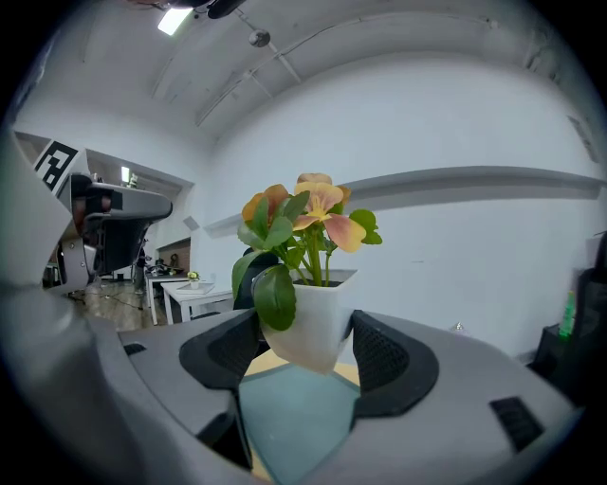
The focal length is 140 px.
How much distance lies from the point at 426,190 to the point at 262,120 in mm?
1912

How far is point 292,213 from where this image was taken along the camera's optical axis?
9.2cm

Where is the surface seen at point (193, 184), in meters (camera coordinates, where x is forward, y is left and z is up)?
(1.826, 1.743, 0.877)

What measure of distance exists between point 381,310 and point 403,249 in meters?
0.407

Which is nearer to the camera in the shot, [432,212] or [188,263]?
[432,212]

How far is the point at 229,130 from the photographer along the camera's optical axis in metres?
1.914

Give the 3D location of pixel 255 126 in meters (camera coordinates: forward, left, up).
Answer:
(1.495, 0.635, 1.461)

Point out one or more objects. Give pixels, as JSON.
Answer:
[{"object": "teal tray", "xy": [295, 418]}, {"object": "white pot", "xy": [318, 323]}]

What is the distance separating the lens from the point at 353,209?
0.968 metres

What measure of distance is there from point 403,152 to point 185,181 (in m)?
2.642

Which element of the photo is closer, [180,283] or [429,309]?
[429,309]

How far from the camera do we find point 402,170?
0.681m

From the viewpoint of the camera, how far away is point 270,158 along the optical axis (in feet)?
4.054

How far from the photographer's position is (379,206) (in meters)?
0.878

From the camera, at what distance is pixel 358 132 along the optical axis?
32.94 inches

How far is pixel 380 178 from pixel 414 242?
445mm

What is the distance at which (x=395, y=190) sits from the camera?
835 mm

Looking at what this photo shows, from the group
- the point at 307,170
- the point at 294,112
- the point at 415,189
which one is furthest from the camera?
the point at 294,112
